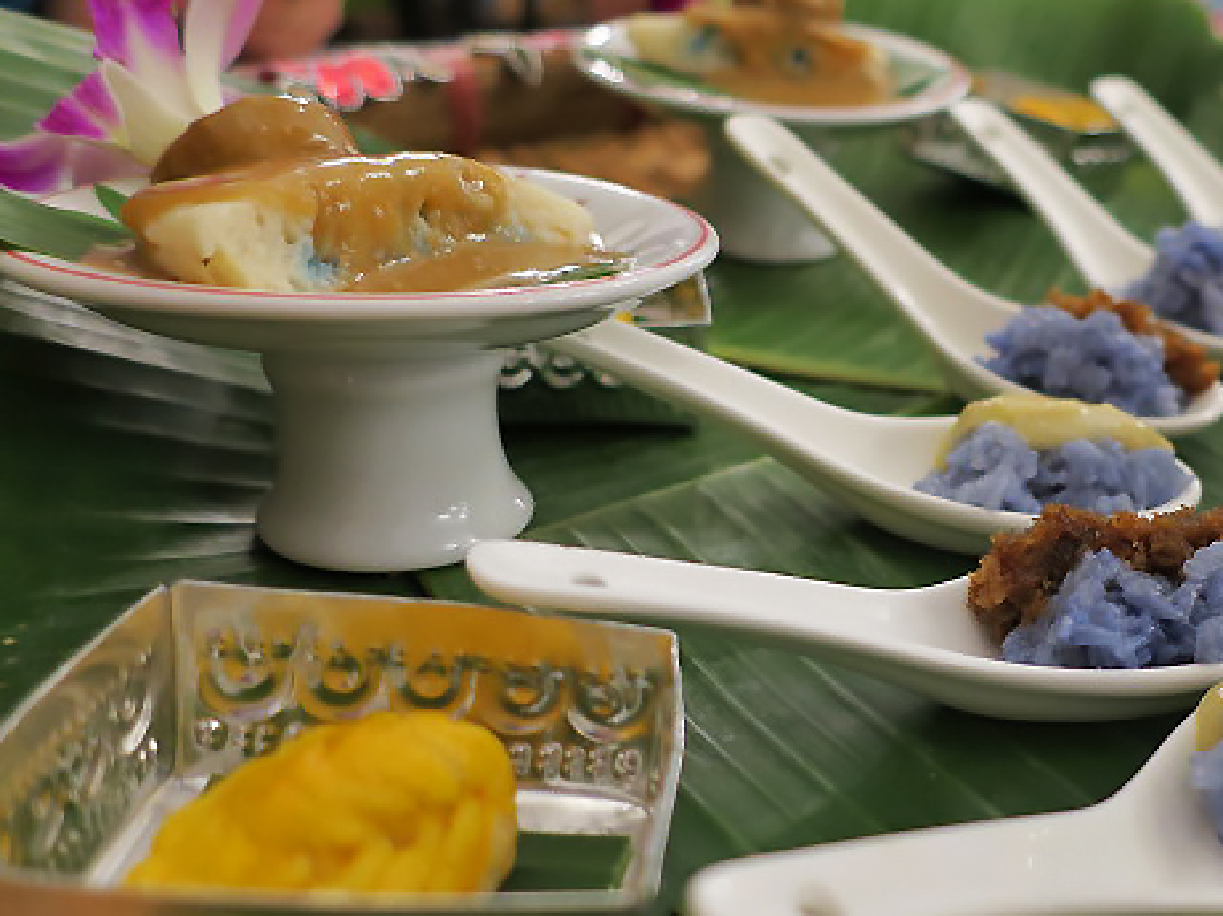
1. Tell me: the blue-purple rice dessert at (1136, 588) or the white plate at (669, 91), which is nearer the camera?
blue-purple rice dessert
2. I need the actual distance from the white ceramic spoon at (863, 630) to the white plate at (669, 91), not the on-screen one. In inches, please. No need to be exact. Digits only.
11
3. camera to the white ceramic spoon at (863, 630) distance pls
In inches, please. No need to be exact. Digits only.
13
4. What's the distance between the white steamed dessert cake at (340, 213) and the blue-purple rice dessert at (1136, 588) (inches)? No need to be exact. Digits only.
5
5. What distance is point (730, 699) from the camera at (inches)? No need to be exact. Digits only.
13
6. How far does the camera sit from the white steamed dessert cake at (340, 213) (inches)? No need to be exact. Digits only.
13
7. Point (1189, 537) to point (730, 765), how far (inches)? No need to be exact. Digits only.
3
